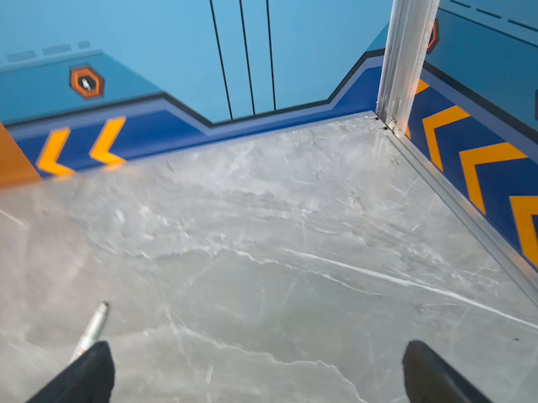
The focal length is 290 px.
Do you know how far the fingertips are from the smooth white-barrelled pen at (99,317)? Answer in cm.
Around 24.8 centimeters.
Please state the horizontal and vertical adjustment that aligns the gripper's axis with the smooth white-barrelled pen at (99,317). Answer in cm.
15.3 centimeters left, 13.9 centimeters down.
